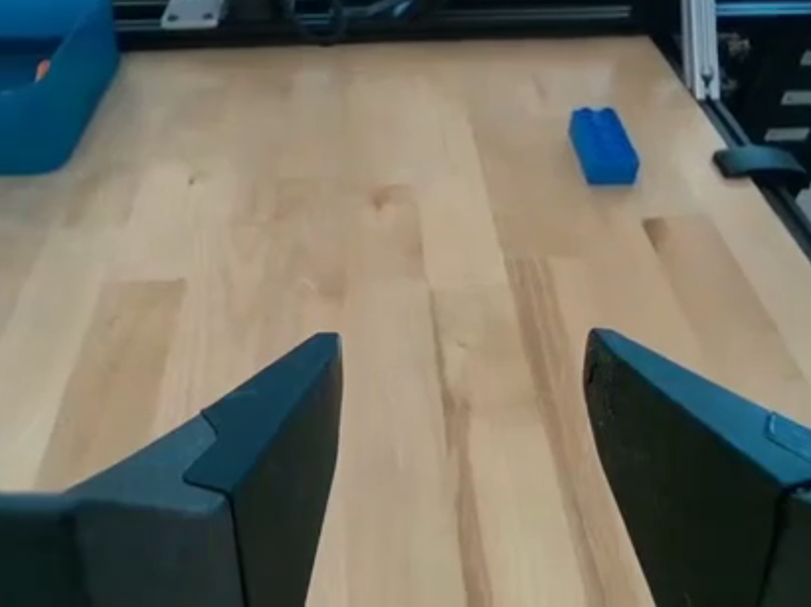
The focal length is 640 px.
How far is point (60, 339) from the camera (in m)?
0.341
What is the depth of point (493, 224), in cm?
40.6
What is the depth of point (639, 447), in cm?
8.5
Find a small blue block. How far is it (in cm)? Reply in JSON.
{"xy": [598, 131], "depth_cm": 44.4}
